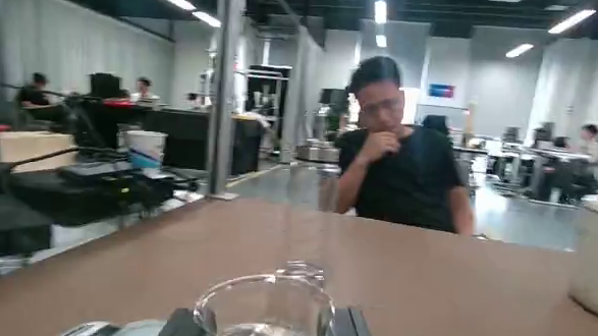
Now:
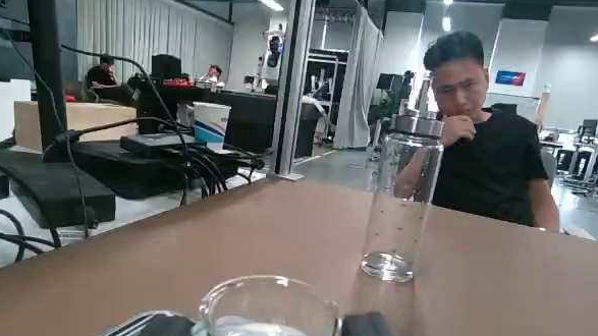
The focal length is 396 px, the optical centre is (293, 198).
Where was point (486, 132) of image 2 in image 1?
[409, 146]
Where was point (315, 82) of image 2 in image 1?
[259, 98]
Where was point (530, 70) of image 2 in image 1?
[458, 83]
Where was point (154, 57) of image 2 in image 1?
[91, 76]
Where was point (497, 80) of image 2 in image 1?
[430, 93]
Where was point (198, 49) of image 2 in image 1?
[138, 66]
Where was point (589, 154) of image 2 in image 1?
[513, 158]
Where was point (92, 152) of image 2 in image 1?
[27, 183]
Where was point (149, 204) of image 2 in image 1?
[86, 230]
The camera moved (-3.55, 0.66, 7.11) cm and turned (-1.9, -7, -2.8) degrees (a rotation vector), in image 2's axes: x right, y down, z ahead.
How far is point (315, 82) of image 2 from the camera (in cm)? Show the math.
Same point in image 1: (259, 98)
Lens distortion: small
Without the rotation = (259, 98) rotated by (1.9, 7, 2.8) degrees = (313, 84)
Disparity in x = 313 - 315 = -2 px, too small to triangulate
Estimated depth ≈ 624.7 cm
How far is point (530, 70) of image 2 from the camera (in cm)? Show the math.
Same point in image 1: (458, 83)
Lens distortion: small
Without the rotation = (458, 83) rotated by (1.9, 7, 2.8) degrees = (527, 71)
Disparity in x = 527 - 530 = -3 px, too small to triangulate
Estimated depth ≈ 604.2 cm
